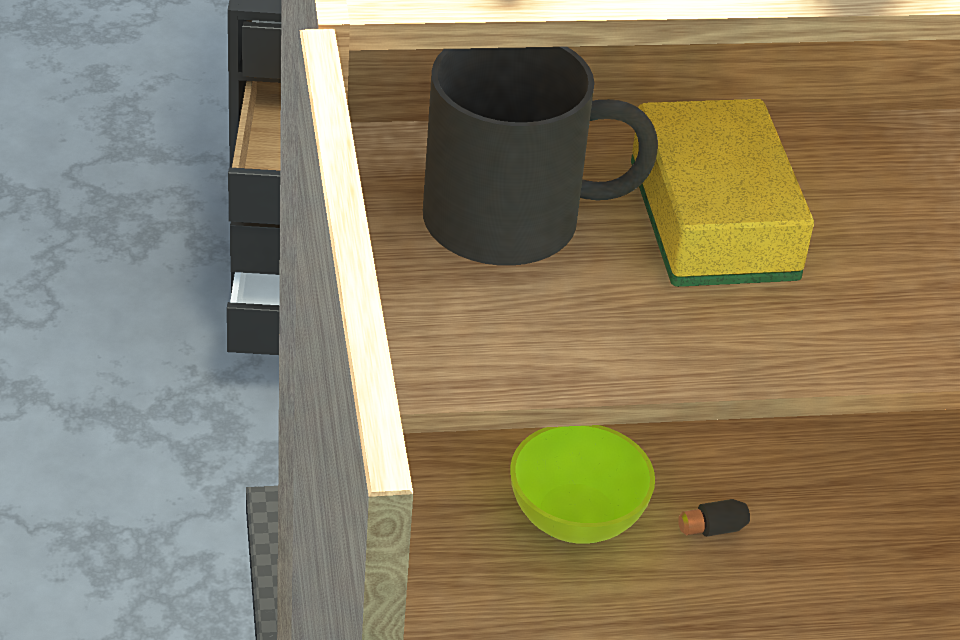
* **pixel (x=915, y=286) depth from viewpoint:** 110.5 cm.
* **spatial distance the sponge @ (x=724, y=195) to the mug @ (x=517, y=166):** 11.2 cm.
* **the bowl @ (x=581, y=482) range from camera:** 128.5 cm.
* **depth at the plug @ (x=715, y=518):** 125.3 cm.
